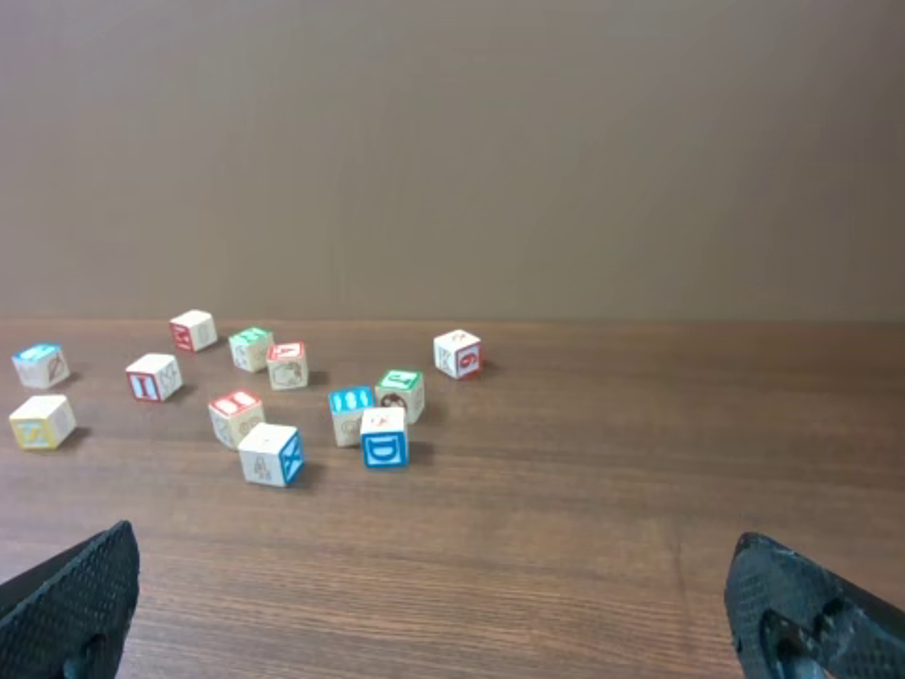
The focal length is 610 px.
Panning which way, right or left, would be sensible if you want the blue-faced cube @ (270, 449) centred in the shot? left
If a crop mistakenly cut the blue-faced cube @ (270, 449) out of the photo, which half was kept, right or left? right
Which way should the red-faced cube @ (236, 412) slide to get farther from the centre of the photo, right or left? left
